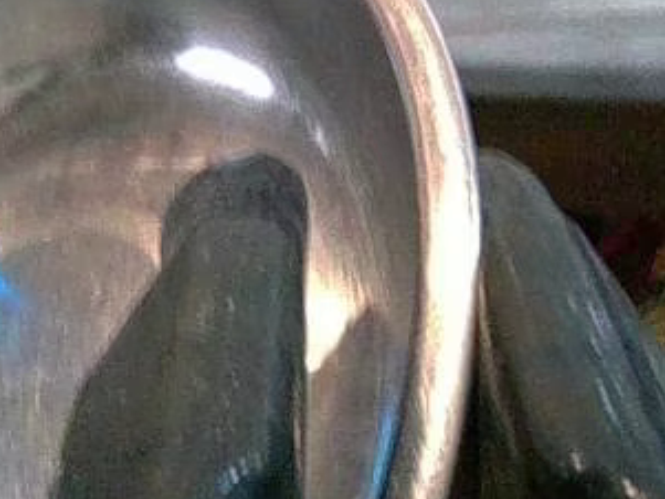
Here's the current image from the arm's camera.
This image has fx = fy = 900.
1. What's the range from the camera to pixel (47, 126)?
0.168 m
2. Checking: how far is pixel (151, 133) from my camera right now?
0.159 m
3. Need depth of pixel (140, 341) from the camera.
0.068 m
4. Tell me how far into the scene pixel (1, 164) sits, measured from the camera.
0.170 m
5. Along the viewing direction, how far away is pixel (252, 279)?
0.071 m
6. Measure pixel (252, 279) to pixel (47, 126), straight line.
0.111 m
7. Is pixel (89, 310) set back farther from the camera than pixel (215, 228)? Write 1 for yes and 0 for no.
1
